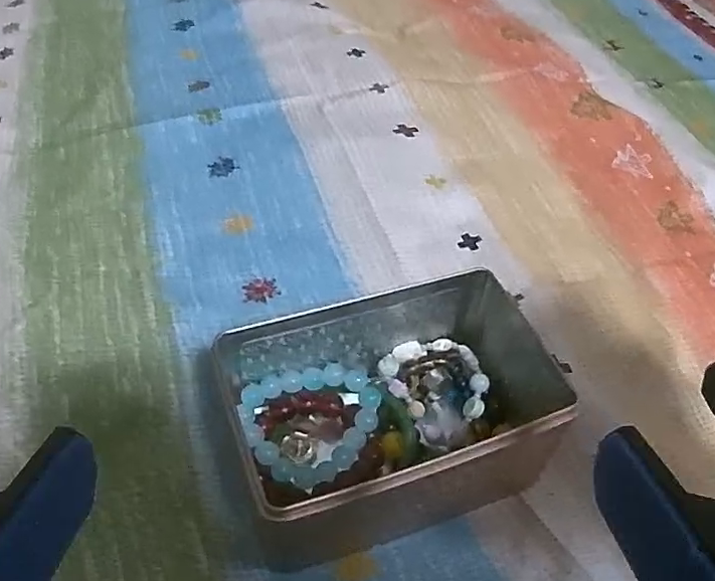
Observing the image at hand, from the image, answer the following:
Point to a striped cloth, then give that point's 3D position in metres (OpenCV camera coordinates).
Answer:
(173, 125), at (-0.144, -0.129, 0.458)

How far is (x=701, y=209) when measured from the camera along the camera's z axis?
17.84 inches

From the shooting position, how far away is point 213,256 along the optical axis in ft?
1.247

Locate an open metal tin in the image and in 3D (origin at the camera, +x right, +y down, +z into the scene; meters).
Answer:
(520, 436), at (0.067, 0.060, 0.244)

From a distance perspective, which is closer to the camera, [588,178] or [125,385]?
[125,385]

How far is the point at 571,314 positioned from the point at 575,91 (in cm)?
27.8

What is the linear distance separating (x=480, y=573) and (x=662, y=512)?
19.4 cm

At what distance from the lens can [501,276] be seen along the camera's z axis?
38.5 centimetres

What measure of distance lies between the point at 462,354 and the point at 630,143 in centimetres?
30.1

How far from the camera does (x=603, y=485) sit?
10.6cm

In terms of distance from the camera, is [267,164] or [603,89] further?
[603,89]

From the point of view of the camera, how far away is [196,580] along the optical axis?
0.248m

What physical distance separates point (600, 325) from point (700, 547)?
308 mm

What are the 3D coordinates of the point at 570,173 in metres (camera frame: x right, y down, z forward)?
(0.169, -0.091, 0.463)

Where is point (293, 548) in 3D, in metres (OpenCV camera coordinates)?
(-0.026, 0.106, 0.237)

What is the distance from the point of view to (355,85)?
19.88 inches

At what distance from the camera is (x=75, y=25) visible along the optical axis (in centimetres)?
55.1

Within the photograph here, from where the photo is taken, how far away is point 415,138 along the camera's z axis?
0.466 m

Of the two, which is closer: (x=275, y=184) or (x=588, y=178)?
(x=275, y=184)
